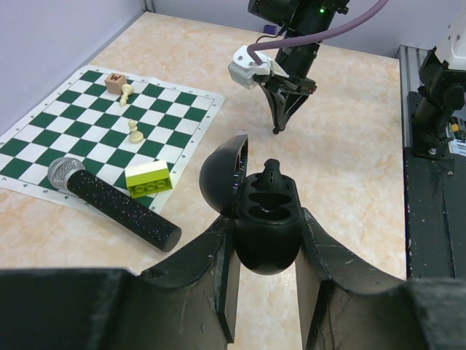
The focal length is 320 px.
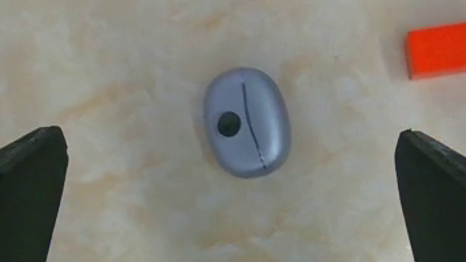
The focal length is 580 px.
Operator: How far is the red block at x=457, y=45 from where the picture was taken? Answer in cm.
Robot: The camera sees the red block at x=457, y=45 at a depth of 30.7 cm.
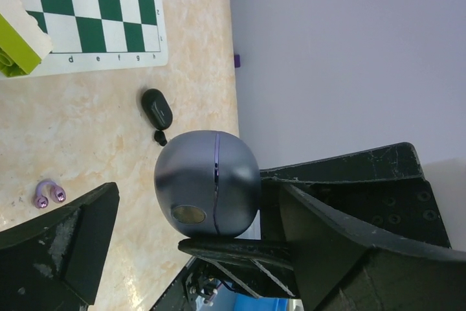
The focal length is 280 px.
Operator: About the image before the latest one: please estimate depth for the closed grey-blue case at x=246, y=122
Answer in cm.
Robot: Measured from the camera, the closed grey-blue case at x=246, y=122 is 32.2 cm away.
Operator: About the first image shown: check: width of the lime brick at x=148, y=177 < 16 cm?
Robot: yes
